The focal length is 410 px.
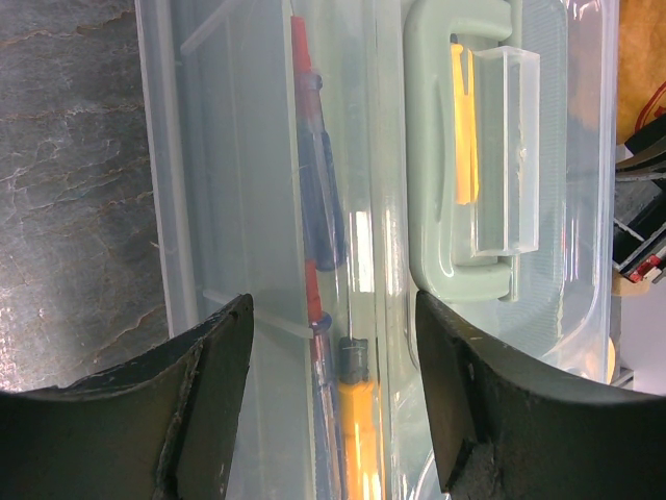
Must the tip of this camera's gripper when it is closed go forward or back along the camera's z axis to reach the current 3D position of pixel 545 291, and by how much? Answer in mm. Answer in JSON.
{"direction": "forward", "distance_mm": 50}

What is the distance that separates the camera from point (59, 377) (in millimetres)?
262

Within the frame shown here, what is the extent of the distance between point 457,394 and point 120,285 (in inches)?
10.03

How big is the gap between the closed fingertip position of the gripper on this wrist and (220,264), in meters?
0.05

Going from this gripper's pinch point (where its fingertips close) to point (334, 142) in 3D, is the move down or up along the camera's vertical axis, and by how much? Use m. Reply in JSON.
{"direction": "up", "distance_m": 0.054}

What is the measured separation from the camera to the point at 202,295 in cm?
17.7

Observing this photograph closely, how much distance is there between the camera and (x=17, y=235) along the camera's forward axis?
0.24m

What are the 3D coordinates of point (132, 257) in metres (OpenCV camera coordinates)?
(-0.143, 0.005, 0.281)

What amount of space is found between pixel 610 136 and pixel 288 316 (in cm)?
19.2

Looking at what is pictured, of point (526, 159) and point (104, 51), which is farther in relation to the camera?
point (104, 51)

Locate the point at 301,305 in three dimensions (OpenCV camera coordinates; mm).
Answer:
(-12, 17, 129)

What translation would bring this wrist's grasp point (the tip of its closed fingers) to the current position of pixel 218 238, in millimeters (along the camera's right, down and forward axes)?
(-46, -25, 13)

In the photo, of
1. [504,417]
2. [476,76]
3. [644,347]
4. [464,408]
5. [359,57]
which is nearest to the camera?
[504,417]

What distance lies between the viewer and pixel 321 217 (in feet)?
0.43

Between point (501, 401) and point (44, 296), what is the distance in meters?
0.28

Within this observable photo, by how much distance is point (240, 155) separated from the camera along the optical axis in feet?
0.47

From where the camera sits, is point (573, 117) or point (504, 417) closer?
point (504, 417)

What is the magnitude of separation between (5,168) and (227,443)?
0.766 feet

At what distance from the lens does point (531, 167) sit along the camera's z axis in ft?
0.55

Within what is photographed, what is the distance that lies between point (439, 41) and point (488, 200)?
6.2cm

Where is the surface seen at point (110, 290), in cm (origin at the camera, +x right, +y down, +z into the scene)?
(-15.5, 2.6, 27.5)

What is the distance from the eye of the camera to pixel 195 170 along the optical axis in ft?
0.55

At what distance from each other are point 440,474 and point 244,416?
3.33 inches

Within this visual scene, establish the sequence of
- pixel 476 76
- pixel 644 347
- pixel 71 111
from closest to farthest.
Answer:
pixel 476 76, pixel 71 111, pixel 644 347

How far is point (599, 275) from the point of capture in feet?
0.69

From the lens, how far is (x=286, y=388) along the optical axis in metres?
0.14

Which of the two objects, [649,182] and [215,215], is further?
[649,182]
